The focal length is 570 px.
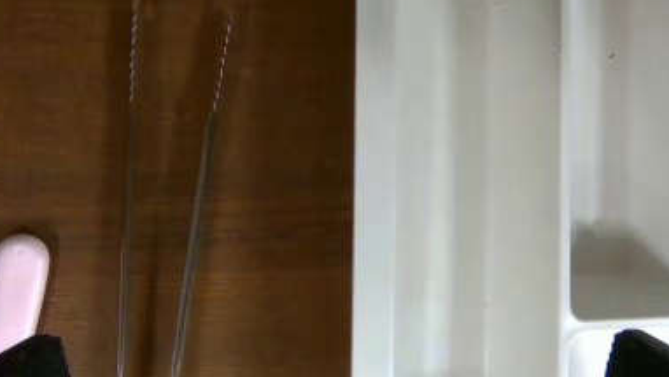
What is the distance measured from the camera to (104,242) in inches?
9.99

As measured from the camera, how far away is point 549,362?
25.0cm

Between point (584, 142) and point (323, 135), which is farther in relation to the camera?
point (584, 142)

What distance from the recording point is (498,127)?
27.9 cm

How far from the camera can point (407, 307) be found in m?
0.278

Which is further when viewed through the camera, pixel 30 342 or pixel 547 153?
pixel 547 153

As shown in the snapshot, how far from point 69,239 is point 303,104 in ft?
0.395

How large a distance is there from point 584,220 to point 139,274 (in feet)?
0.728

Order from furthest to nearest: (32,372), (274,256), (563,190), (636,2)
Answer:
(636,2)
(274,256)
(563,190)
(32,372)

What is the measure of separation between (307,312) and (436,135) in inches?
4.16

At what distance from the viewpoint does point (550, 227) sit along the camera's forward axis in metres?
0.247

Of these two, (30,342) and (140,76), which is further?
(140,76)

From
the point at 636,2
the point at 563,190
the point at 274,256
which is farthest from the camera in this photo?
the point at 636,2

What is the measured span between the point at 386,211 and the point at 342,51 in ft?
0.292

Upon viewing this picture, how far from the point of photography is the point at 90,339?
254mm

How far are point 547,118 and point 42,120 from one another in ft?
0.725

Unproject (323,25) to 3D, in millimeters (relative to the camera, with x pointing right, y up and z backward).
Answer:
(-5, 78, -269)

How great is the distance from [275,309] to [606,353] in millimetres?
175

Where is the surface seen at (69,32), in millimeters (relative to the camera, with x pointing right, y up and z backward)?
(-117, 69, -249)

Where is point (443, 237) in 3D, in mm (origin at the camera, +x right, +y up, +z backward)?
(54, -24, -281)

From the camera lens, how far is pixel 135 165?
255mm

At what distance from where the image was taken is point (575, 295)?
268 millimetres

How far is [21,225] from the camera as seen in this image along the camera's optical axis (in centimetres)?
24.7
